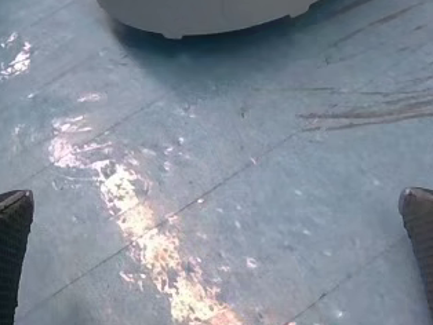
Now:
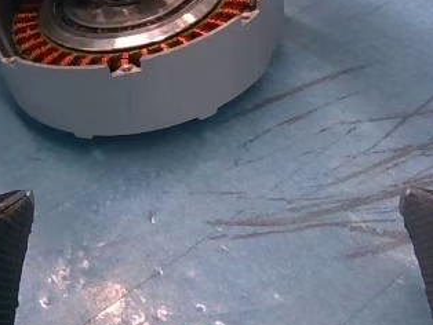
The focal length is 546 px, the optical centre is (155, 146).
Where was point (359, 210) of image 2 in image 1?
out of view
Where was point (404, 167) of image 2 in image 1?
out of view
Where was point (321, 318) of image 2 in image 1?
hidden
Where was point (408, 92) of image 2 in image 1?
out of view
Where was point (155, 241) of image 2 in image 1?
[248, 134]
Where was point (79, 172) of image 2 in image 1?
[168, 75]
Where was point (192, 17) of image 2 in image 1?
out of view
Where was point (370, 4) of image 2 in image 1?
out of view
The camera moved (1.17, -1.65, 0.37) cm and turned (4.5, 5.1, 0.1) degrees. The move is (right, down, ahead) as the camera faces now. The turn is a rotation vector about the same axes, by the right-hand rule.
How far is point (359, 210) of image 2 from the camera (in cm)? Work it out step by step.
Same point in image 1: out of view, so can't triangulate
Depth ≈ 13.4 cm
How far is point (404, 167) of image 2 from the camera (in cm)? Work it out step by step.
Same point in image 1: out of view, so can't triangulate
Depth ≈ 14.0 cm
